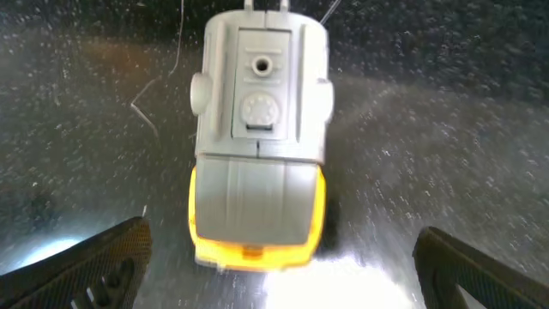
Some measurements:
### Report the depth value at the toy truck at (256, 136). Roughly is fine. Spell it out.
Ninety millimetres.

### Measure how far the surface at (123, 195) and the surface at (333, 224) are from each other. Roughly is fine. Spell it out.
One hundred eighteen millimetres.

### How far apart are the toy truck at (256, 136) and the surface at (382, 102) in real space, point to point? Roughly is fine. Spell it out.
One hundred six millimetres.

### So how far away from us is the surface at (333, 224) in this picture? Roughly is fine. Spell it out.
One hundred fifty-seven millimetres.

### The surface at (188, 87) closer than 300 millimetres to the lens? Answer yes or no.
Yes.

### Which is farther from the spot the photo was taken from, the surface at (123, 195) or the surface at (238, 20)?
The surface at (123, 195).

